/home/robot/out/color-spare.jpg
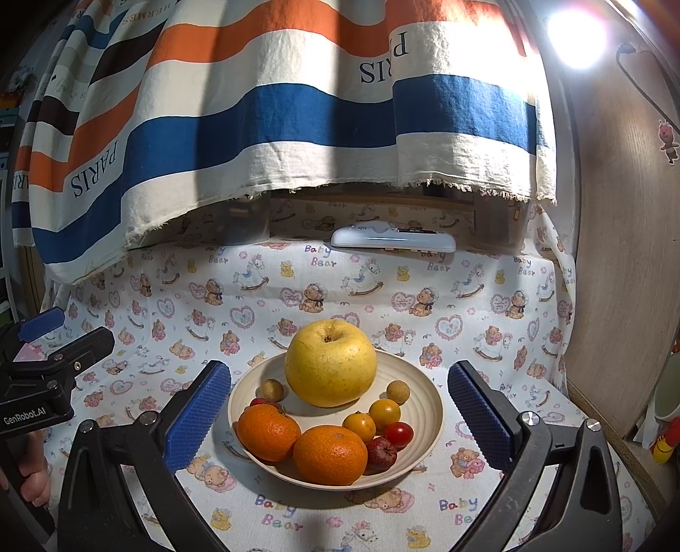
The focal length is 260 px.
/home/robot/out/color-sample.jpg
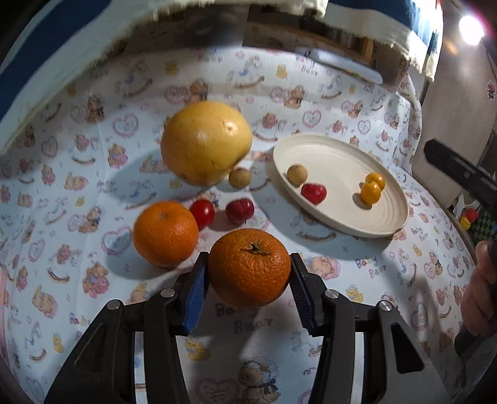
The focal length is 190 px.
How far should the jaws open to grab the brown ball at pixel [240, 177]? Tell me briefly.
Somewhere near 2.5 cm.
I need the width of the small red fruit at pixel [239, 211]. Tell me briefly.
Looks like 2.6 cm.
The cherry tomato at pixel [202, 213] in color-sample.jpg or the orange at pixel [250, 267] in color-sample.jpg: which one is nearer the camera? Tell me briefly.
The orange, it seems.
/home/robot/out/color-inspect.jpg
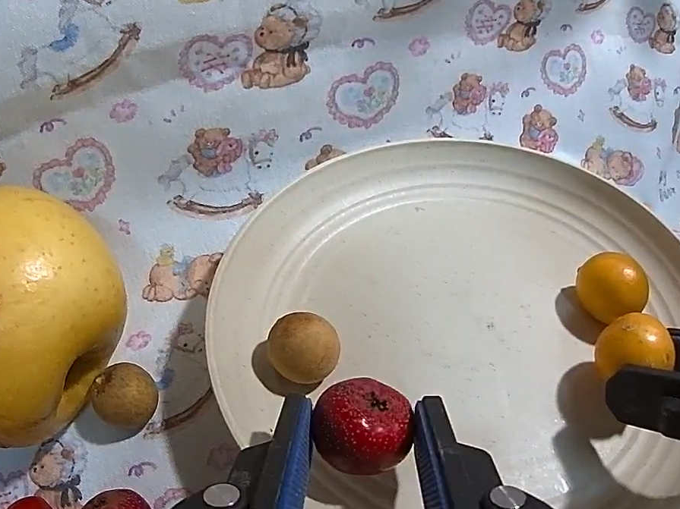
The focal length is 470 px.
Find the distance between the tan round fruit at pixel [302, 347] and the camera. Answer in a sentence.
The depth is 14.5 cm.
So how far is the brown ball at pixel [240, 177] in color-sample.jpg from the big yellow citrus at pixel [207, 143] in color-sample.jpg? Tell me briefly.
Best guess: 5.9 cm.
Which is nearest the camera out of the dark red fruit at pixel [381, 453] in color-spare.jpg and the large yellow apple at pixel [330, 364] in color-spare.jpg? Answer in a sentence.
Pretty sure it's the dark red fruit.
